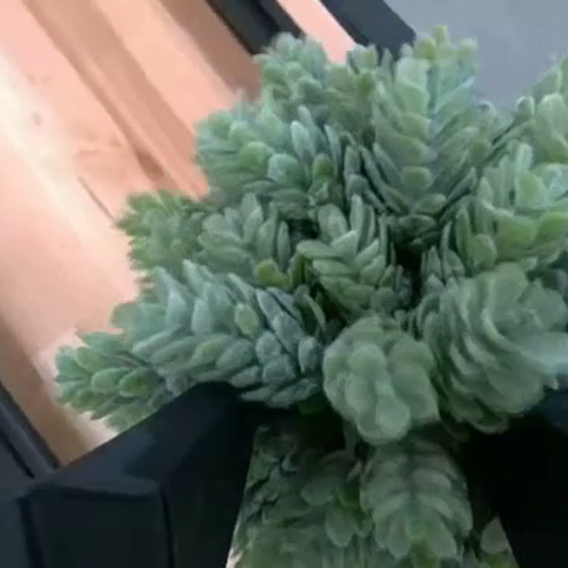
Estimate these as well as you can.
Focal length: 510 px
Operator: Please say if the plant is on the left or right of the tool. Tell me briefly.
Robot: Easy: right.
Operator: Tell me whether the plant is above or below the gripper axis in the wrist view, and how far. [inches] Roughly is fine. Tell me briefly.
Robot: 1 inch up in the wrist view.
